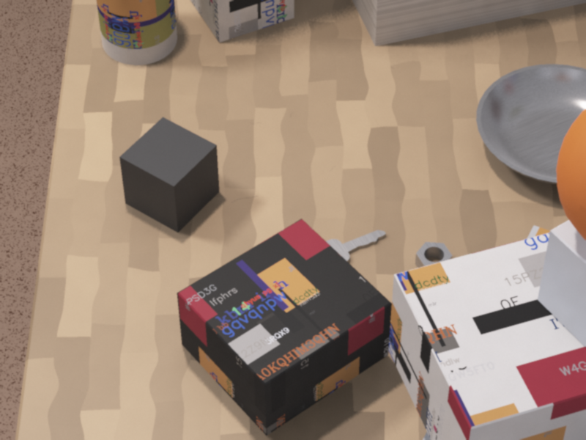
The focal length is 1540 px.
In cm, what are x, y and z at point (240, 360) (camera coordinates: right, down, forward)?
(-2.9, 7.7, 84.3)

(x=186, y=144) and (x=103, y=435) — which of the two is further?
(x=186, y=144)

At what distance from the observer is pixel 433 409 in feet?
2.546

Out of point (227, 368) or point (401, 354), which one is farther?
point (227, 368)

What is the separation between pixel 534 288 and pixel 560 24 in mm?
371

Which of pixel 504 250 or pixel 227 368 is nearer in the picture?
pixel 504 250

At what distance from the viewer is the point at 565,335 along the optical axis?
75.7 cm

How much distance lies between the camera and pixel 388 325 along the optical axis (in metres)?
0.882

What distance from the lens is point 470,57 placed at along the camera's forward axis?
42.33 inches

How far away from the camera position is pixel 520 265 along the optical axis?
2.582 ft

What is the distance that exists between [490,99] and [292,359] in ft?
0.893

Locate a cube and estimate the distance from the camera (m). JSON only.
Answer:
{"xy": [170, 174], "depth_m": 0.944}

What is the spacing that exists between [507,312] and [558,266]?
4.1 centimetres

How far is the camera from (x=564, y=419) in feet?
2.442

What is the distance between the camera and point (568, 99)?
3.404ft

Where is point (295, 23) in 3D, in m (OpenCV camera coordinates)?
(0.002, -0.140, 1.099)

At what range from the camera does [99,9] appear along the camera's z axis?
105.2 centimetres

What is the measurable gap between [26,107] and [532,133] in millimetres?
1168
